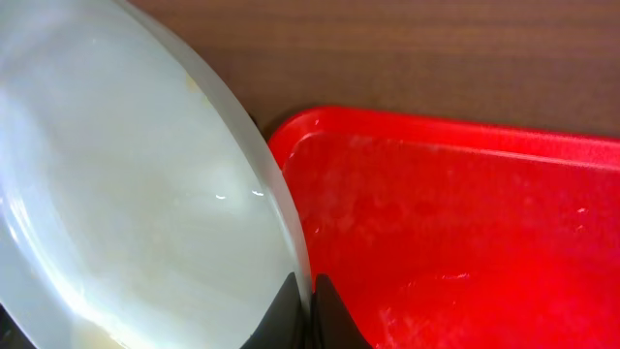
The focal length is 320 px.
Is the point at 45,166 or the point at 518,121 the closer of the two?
the point at 45,166

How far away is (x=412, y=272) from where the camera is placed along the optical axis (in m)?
0.216

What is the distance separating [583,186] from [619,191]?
0.84 inches

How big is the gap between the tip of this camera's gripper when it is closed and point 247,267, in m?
0.024

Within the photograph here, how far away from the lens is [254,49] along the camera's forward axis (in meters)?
0.308

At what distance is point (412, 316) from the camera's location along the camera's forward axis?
20.6cm

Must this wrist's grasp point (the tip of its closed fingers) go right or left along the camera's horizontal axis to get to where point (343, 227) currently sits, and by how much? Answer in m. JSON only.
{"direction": "right", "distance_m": 0.027}

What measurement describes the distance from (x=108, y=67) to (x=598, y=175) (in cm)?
30.0

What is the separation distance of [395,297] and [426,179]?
3.48 inches

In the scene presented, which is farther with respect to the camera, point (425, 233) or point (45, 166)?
point (425, 233)

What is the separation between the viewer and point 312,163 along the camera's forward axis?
0.254m

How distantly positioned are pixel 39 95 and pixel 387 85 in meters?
0.237

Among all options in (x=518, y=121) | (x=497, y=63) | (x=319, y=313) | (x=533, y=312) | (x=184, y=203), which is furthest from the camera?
(x=497, y=63)

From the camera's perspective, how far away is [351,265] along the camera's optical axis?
0.223 metres

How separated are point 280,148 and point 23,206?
158 mm

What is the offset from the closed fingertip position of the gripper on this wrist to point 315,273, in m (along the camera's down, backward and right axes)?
(0.037, -0.129, 0.006)

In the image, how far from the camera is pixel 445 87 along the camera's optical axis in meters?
0.267

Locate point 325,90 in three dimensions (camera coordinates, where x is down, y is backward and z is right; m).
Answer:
(-0.074, -0.281, 0.016)

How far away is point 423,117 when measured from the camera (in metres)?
0.244

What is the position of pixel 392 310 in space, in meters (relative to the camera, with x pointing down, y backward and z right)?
(0.092, -0.209, 0.057)

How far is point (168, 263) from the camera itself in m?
0.120

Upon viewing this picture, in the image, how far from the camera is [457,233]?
8.70 inches

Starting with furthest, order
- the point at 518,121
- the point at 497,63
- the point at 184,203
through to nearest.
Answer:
the point at 497,63 > the point at 518,121 > the point at 184,203

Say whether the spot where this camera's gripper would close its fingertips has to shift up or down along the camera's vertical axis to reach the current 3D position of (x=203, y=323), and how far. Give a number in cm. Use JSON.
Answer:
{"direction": "down", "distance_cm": 2.5}

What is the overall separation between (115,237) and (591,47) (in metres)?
0.371

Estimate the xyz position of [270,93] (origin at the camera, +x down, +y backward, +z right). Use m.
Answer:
(-0.073, -0.287, -0.033)
